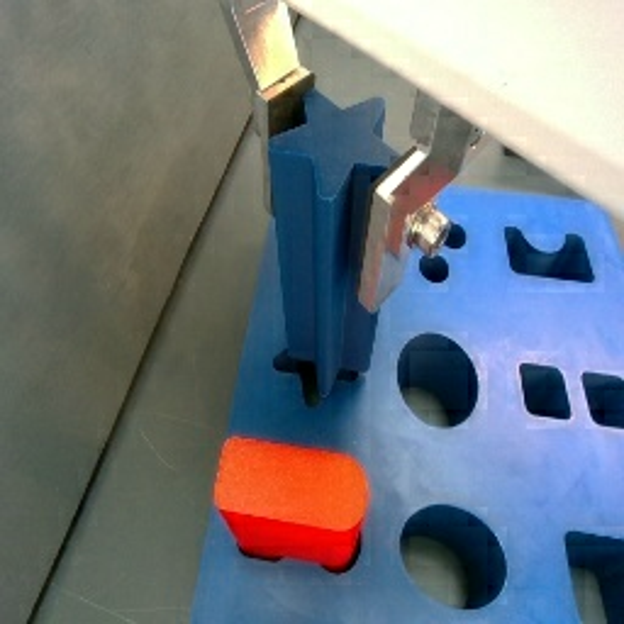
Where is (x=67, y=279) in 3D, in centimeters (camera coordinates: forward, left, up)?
(23.7, 14.9, 1.7)

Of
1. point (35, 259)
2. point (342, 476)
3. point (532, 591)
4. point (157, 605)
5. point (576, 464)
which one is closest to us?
point (342, 476)

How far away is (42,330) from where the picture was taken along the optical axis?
0.223 meters

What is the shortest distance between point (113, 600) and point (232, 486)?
13.1 centimetres

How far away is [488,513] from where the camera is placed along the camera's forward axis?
0.174 m

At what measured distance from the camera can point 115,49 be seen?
28.8cm

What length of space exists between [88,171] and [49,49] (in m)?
0.064

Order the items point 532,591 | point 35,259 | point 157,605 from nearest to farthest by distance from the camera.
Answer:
point 532,591 < point 157,605 < point 35,259

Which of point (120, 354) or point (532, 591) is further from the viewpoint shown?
point (120, 354)

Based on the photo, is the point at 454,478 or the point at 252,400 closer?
the point at 454,478

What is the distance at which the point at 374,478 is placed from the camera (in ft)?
0.599

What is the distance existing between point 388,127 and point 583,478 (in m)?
0.292

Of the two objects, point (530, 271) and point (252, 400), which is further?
point (530, 271)

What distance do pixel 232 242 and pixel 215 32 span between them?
0.550 feet

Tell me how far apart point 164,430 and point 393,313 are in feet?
0.514

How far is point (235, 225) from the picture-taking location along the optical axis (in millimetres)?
329

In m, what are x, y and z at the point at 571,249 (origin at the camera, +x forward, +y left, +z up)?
(0.255, -0.180, 0.033)

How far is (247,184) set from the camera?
351mm

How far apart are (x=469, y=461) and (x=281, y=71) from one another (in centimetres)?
15.6

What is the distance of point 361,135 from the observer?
13.1 cm

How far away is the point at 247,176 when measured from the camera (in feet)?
1.168

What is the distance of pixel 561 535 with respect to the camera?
0.556 feet

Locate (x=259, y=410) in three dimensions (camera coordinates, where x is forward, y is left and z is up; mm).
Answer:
(200, 23, -38)
